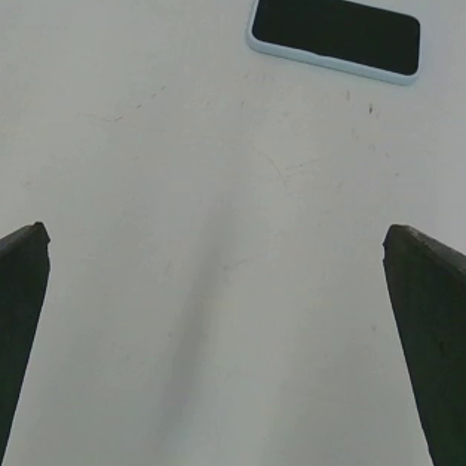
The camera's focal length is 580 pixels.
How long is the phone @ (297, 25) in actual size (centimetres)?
14.7

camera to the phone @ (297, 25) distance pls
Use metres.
0.497

